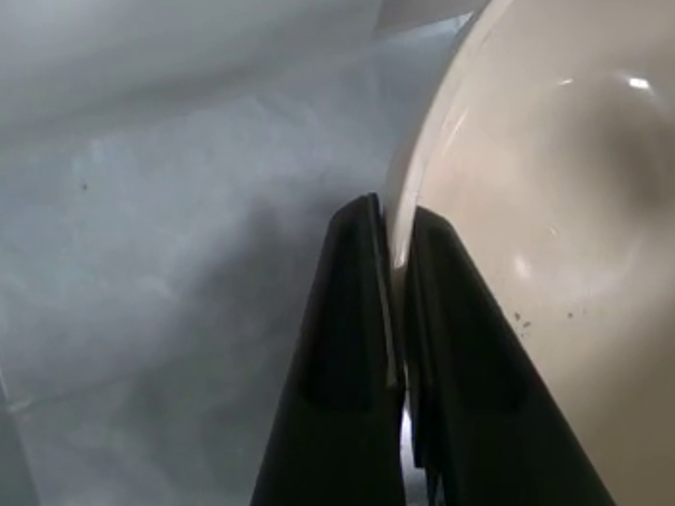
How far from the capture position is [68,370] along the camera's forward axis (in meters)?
0.628

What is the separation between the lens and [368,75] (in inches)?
25.16

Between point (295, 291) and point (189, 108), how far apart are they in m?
0.205

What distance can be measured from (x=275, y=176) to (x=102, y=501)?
0.373 meters

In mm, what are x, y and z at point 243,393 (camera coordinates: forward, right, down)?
(644, -96, 143)

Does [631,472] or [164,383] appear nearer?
[631,472]

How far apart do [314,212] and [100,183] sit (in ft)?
0.690

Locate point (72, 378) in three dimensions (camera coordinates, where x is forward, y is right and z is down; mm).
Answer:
(629, -263, 124)

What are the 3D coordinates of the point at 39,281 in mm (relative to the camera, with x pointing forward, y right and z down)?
(619, -291, 28)

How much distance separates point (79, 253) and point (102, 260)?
23 mm

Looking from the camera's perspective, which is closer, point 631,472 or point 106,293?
point 631,472

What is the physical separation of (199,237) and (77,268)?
121mm

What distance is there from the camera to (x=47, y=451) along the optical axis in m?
0.631

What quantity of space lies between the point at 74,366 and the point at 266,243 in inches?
8.90

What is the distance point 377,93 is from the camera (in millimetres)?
640

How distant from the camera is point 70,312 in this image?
0.624 metres

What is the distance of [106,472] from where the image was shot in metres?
0.637

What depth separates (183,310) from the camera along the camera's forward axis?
0.634 meters

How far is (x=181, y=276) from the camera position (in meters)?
0.632

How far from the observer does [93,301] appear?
625mm
